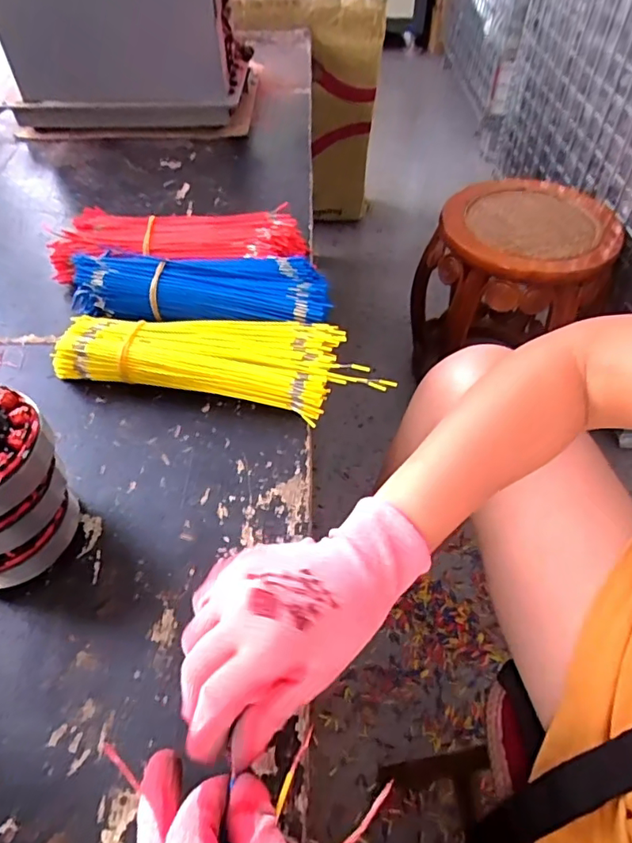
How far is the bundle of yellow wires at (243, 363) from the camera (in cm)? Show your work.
Opposite edges: (51, 357), (396, 383)
Actual span ≈ 31.4 cm
Span in pixels = √((396 − 51)² + (383 − 357)²) = 346 px
Focal length ≈ 530 px
Depth = focal length × actual span ÷ span in pixels = 530 × 31.4 ÷ 346 = 48.1 cm
